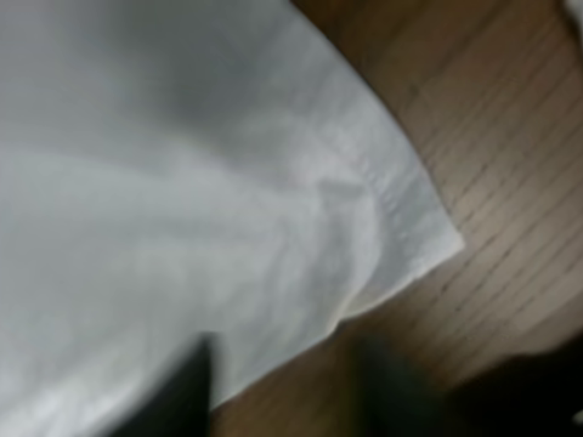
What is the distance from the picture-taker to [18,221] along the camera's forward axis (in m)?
0.153

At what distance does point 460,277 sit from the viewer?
0.489ft

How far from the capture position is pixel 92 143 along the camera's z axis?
0.445ft

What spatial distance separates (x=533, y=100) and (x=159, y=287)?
0.149 metres

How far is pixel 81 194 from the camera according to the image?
14.6cm

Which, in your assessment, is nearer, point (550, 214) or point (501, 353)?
point (550, 214)

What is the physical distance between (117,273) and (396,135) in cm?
12.2

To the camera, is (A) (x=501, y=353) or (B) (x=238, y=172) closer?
(B) (x=238, y=172)

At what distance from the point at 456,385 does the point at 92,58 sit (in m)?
0.192

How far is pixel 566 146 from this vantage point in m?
0.123

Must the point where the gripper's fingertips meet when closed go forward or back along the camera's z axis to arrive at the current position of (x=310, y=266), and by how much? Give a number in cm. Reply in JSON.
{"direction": "forward", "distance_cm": 5.7}

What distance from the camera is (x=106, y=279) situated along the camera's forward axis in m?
0.163

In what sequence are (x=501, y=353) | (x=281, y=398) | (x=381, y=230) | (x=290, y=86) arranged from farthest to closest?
1. (x=281, y=398)
2. (x=501, y=353)
3. (x=381, y=230)
4. (x=290, y=86)

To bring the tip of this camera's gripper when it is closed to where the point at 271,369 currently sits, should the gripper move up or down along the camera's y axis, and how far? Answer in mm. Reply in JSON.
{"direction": "down", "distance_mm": 35}

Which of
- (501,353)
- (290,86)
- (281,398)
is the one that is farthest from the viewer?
(281,398)

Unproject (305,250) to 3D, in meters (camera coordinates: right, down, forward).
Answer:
(0.005, 0.012, 0.149)

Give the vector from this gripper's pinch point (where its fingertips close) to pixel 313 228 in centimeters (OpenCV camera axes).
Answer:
(1.0, -3.1, 5.0)

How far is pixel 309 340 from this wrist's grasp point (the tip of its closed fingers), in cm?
7.8

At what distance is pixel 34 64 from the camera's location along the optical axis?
0.408ft

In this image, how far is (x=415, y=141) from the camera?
12.7 cm

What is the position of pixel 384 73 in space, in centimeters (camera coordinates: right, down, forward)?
(2.8, -4.3, 11.8)

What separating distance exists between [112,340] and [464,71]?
17.9 cm

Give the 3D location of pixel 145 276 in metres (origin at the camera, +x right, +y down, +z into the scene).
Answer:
(-0.060, 0.024, 0.161)

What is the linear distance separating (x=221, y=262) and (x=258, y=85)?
69mm

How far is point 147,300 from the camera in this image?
0.167 m

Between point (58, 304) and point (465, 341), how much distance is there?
176mm
